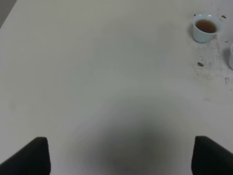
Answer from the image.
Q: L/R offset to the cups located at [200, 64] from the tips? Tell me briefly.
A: Looks like 6.3 inches right.
